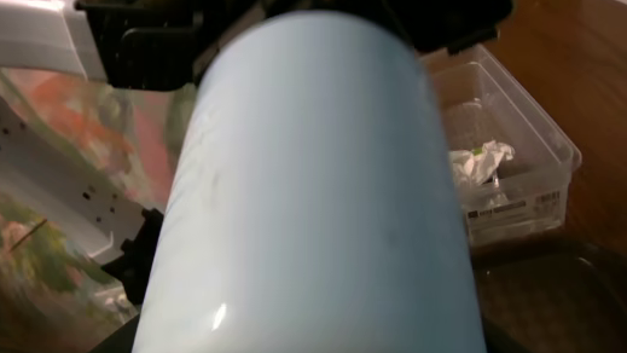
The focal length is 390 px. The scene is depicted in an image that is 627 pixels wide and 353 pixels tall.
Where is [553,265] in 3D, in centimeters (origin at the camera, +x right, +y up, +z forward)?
(24.1, -8.9, 40.1)

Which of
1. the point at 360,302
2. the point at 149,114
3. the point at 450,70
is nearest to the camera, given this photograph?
the point at 360,302

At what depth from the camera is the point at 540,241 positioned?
42.2 cm

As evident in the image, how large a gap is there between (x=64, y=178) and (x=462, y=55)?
56.5cm

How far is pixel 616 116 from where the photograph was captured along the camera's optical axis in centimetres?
52.5

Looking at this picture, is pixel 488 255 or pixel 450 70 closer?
pixel 488 255

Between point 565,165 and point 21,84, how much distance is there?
1.13 metres

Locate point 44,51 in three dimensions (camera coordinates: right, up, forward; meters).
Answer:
(-0.182, 0.084, 0.256)

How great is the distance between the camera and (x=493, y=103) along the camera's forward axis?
0.58 metres

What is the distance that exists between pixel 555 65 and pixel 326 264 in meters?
0.73

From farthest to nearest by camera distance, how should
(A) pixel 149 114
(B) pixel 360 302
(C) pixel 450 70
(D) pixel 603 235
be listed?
1. (A) pixel 149 114
2. (C) pixel 450 70
3. (D) pixel 603 235
4. (B) pixel 360 302

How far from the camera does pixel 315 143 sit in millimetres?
84

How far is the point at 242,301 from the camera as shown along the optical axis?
0.06 m

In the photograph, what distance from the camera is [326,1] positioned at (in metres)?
0.17

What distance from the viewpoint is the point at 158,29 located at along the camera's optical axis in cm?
23.6

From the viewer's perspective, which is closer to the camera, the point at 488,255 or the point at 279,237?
the point at 279,237

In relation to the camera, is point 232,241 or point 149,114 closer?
point 232,241

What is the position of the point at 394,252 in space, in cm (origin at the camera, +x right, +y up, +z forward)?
(1.5, -1.4, 7.3)

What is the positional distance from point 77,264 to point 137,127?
66.0cm

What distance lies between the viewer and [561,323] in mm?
359

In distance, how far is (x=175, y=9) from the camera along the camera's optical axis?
245 millimetres

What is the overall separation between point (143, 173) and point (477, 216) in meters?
0.94
